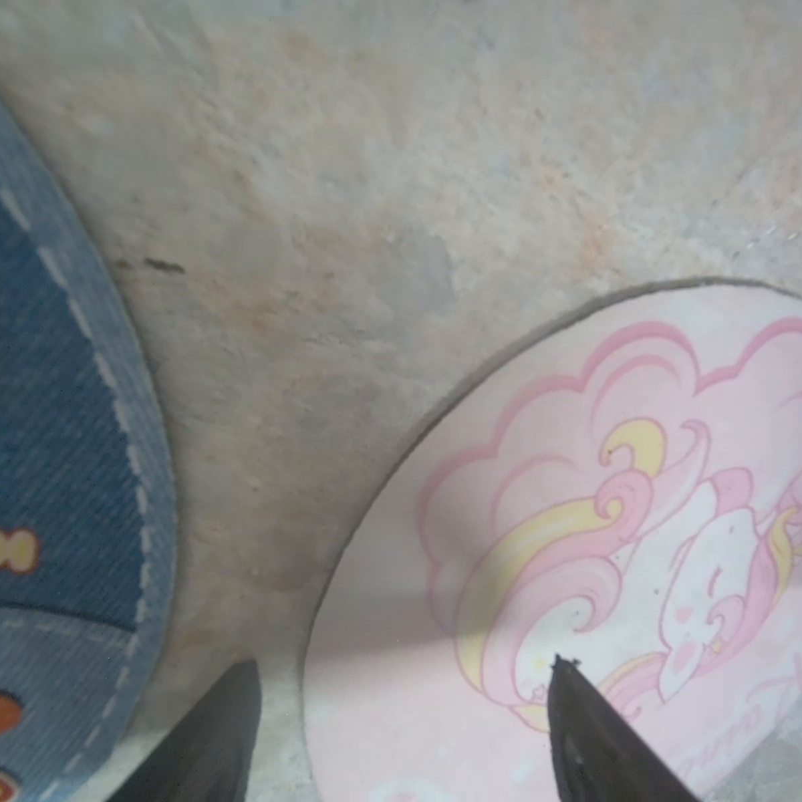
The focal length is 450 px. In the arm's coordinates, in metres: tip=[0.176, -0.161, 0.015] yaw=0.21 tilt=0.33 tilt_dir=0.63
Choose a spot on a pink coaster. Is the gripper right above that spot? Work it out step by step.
Pink coaster: at (635, 510)
Going straight down, the gripper lands at: (402, 643)
Gap right in the picture ≈ 0.058 m
Gap up in the picture ≈ 0.022 m
Picture right, in the arm's axes = (cos(yaw), sin(yaw)) = (cos(0.21), sin(0.21)) = (0.978, 0.208)
Picture up, in the arm's axes = (-sin(yaw), cos(yaw)) = (-0.208, 0.978)
Move = gap right × picture right + gap up × picture up = 0.058 × (0.978, 0.208) + 0.022 × (-0.208, 0.978) = (0.052, 0.034) m
Target = tip + move = (0.176, -0.161) + (0.052, 0.034) = (0.228, -0.127) m
Length of the move = √(0.052² + 0.034²) = 0.062 m
Lined up (within 0.02 m)? 0.062 ≥ 0.02, so no
